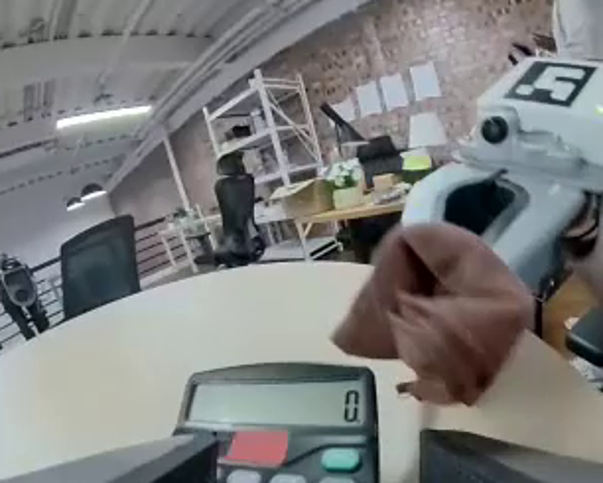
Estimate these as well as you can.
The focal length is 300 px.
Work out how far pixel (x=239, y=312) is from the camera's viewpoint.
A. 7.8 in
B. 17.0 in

B. 17.0 in

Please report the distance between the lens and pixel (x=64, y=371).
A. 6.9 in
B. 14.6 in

B. 14.6 in

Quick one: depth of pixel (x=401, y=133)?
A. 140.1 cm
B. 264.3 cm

B. 264.3 cm

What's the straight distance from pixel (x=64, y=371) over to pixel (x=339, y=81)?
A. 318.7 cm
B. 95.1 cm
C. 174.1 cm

A. 318.7 cm

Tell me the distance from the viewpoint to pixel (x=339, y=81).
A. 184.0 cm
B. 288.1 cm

B. 288.1 cm

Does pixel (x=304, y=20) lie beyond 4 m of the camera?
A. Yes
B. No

B. No

